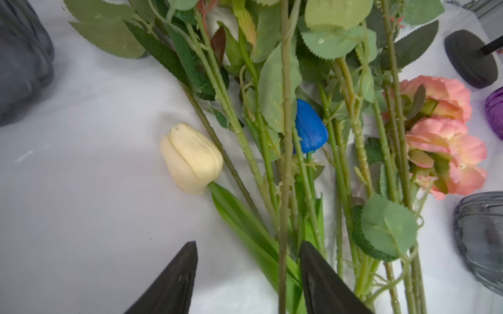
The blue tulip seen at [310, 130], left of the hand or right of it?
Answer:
I'm going with right.
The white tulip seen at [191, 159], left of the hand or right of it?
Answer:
I'm going with left.
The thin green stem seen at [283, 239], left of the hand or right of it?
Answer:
I'm going with right.
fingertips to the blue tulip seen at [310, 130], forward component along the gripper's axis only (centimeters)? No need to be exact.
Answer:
6 cm in the pointing direction.
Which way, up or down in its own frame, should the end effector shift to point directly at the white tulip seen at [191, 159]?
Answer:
The gripper should go up.
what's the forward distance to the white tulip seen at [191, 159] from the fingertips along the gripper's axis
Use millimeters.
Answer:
It's 25 mm.
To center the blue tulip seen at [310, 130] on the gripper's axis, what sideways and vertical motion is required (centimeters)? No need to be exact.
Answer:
The gripper should go 5 cm to the right and 4 cm up.
